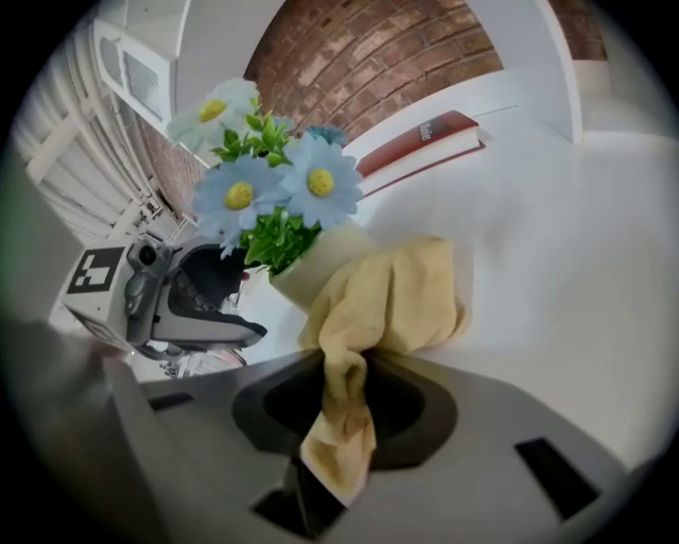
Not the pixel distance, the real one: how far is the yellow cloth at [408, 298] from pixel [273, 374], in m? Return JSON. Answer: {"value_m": 0.092}
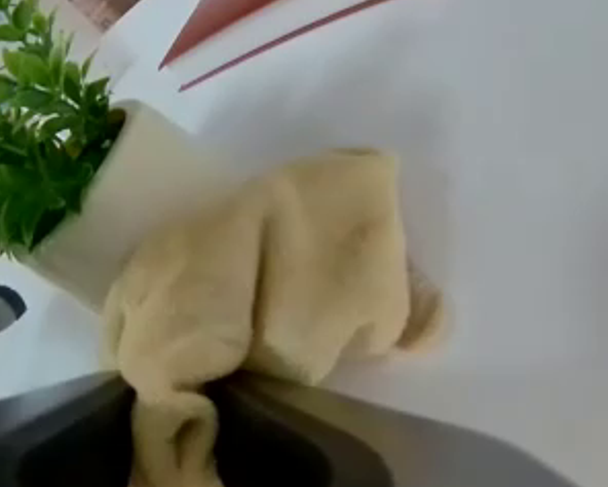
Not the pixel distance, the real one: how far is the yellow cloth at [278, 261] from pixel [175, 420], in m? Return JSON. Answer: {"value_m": 0.063}
